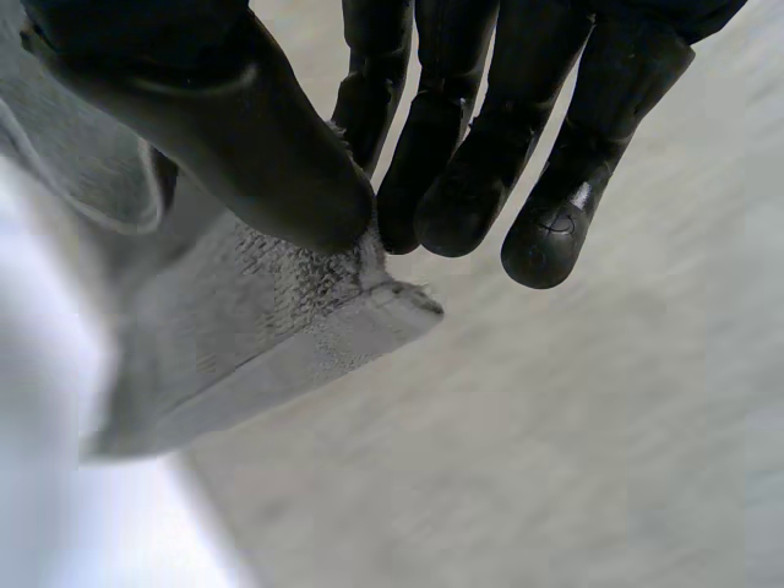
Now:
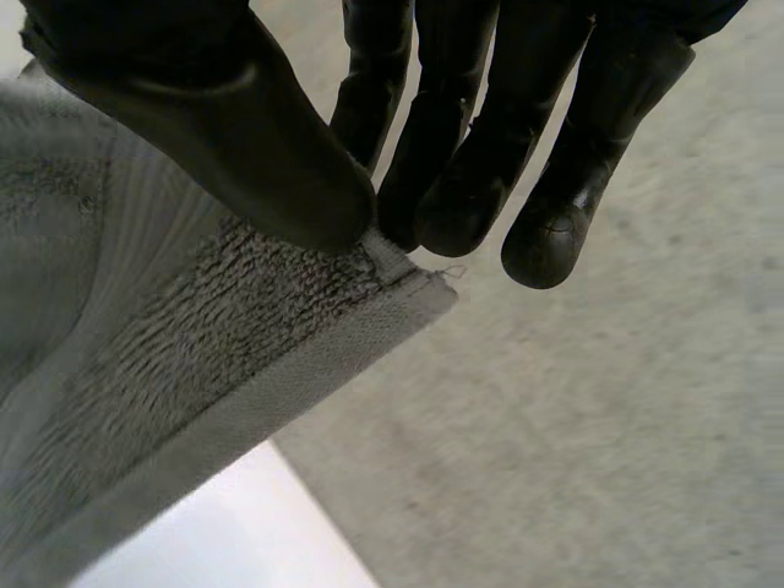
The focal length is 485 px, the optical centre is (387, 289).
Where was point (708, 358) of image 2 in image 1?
[754, 477]
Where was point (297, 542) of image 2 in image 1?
out of view
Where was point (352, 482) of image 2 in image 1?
out of view
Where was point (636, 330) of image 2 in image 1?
[666, 438]
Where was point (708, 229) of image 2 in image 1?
[743, 325]
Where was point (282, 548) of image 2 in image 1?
out of view
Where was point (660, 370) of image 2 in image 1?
[698, 489]
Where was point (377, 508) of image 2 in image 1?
out of view
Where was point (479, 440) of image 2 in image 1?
[480, 569]
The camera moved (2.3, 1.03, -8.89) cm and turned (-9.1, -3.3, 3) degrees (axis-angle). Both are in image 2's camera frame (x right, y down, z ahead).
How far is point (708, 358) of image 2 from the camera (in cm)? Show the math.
In image 1: (754, 477)
Lens distortion: small
With the camera's turn undone = (754, 477) rotated by (9.1, 3.3, -3) degrees = (789, 380)
Parallax in x = 789 − 708 = 81 px
Pixels from centre = 789 − 387 = 402 px
Depth = (focal length × move right − pixels from centre × move ahead) / parallax = (485 × 2.3 − 402 × (-8.89)) / 81 = (1115.5 − (-3573.78)) / 81 = 4689.28 / 81 = 57.9 cm
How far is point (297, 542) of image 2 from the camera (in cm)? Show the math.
In image 1: out of view, so can't triangulate
Depth by eye ≈ 61.2 cm
